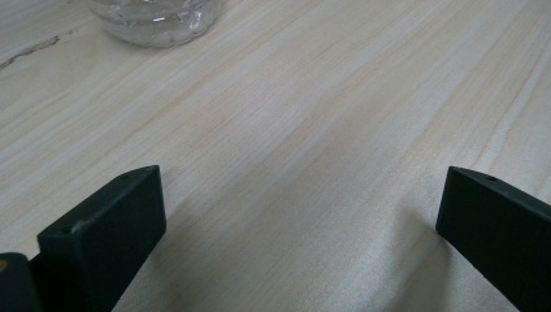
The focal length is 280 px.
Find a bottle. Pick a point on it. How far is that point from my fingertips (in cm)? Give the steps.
Where the fingertips would meet: at (299, 174), depth ≈ 11.4 cm
Bottle: at (152, 22), depth ≈ 12.0 cm
Forward = object depth - fingertip depth = 12.0 - 11.4 = 0.6 cm
Right of the fingertips ≈ -6.2 cm
Down from the fingertips ≈ -6.5 cm
Straight-line distance = √(forward² + right² + down²) = √(0.6² + (-6.2)² + (-6.5)²) = 9.0 cm
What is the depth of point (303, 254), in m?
0.093
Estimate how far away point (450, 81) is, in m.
0.128
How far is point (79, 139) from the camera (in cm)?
11.3
